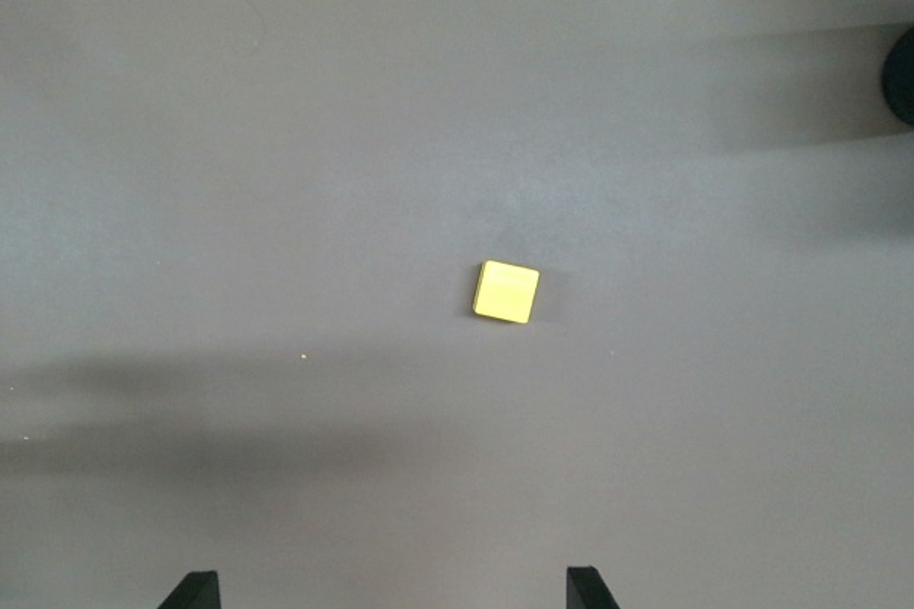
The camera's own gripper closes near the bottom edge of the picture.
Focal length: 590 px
- Find the distance between the yellow block at pixel (508, 287) and the camera.
1: 329 cm 2: 181 cm 3: 100 cm 4: 55 cm
- 4
- How much should the hand move in the plane normal to the approach direction to point right at the yellow block at pixel (508, 287)?
1: 8 cm to the right / 9 cm up 2: 8 cm to the left / 9 cm up 3: 8 cm to the left / 9 cm down 4: 8 cm to the right / 9 cm down
- 1
